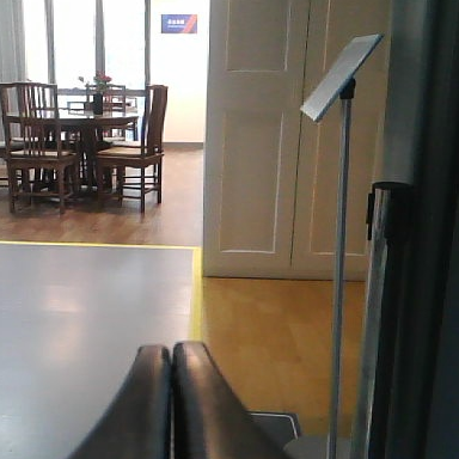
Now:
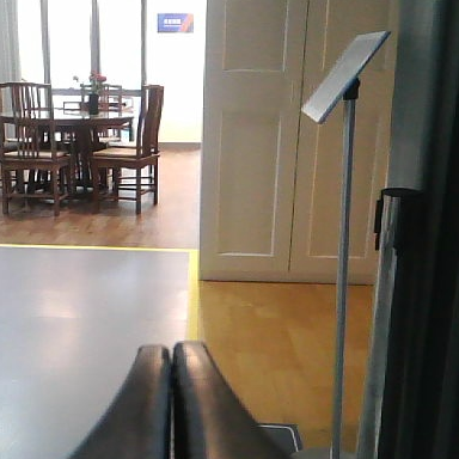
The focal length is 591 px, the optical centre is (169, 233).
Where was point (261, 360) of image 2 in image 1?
[262, 353]
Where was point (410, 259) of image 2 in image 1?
[400, 250]
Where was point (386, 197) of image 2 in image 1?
[378, 191]
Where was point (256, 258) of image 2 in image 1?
[258, 255]
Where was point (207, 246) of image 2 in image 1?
[210, 244]
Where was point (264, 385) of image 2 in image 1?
[265, 377]
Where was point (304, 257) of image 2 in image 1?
[304, 254]
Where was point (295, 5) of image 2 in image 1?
[297, 7]
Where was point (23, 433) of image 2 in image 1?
[31, 421]
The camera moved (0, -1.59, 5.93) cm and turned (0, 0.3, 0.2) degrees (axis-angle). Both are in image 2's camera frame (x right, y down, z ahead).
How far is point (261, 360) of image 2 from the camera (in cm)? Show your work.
Same point in image 1: (262, 353)
Lens distortion: small
Without the rotation = (262, 353) rotated by (0, -0.3, -0.2) degrees = (259, 353)
Parallax in y = 353 − 360 = -7 px, too small to triangulate
Estimated depth ≈ 232.8 cm
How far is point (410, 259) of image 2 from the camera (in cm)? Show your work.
Same point in image 1: (400, 250)
Lens distortion: small
Without the rotation = (400, 250) rotated by (0, -0.3, -0.2) degrees = (396, 249)
Parallax in x = 396 − 410 = -14 px
Pixels from centre = 396 − 169 = 227 px
Depth = (focal length × move right − pixels from centre × move ahead) / parallax = (591 × 0 − 227 × 5.93) / (-14) = (0 − 1346.11) / (-14) = -1346.11 / (-14) = 96.2 cm
